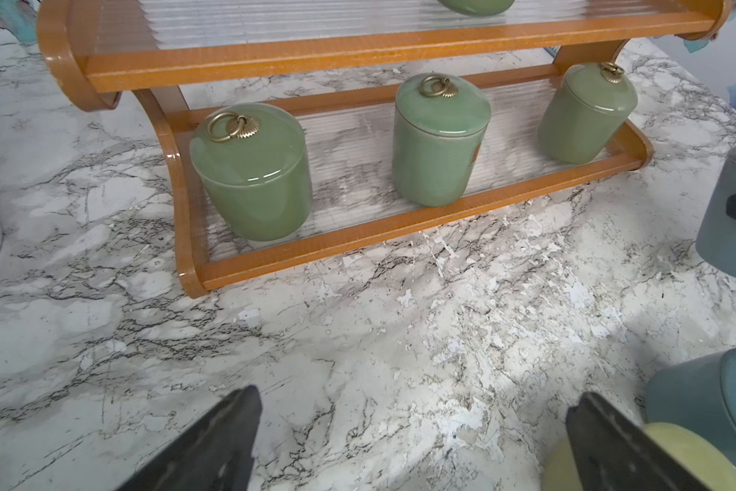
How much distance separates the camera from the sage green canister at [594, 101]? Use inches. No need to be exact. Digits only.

12

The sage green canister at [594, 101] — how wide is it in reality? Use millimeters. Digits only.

70

